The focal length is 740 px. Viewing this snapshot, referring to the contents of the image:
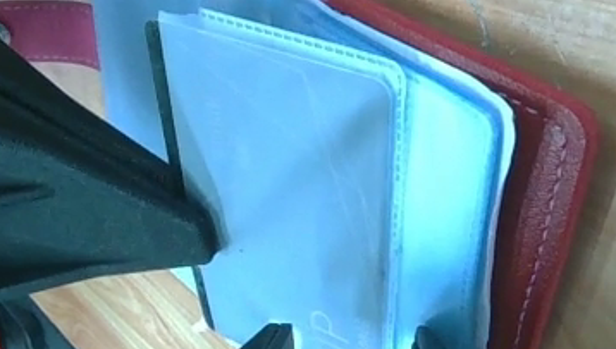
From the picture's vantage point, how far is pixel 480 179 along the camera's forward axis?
0.116m

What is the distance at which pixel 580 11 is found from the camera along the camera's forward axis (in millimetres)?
104

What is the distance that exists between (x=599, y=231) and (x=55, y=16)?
0.181m

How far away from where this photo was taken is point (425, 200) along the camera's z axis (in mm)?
128

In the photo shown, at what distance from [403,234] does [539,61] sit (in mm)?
41

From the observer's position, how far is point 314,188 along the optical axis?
0.479 feet

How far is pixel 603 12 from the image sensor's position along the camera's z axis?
102 mm

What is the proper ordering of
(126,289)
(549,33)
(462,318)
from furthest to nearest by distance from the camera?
(126,289)
(462,318)
(549,33)

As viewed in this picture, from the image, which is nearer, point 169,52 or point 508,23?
point 508,23

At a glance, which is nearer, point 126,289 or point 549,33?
point 549,33

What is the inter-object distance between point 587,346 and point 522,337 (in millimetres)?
12

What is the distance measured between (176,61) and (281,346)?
0.206 feet

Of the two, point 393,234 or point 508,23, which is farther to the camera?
point 393,234

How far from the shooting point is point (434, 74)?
12.1 cm

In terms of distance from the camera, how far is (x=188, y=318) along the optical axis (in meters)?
0.261

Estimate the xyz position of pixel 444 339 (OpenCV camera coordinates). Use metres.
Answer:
(0.026, 0.031, 0.137)

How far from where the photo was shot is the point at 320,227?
5.89 inches

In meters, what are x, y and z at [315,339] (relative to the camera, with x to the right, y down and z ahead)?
(0.002, 0.038, 0.168)

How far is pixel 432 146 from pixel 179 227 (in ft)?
0.218

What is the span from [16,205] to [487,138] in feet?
0.349

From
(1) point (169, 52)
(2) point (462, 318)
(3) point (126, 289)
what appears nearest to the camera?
(2) point (462, 318)

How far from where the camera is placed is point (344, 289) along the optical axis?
0.504 ft

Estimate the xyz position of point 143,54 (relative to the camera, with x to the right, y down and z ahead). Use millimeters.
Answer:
(-40, -29, 192)
